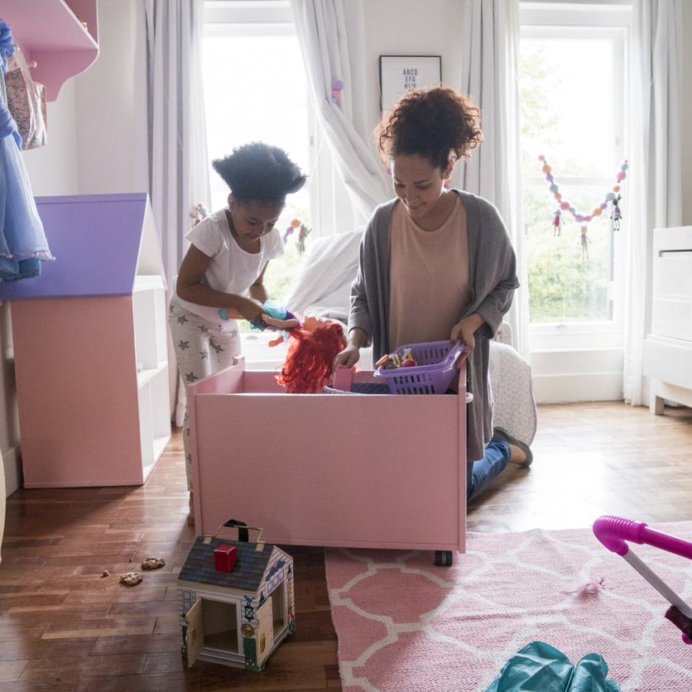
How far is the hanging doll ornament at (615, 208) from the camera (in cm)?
364.5
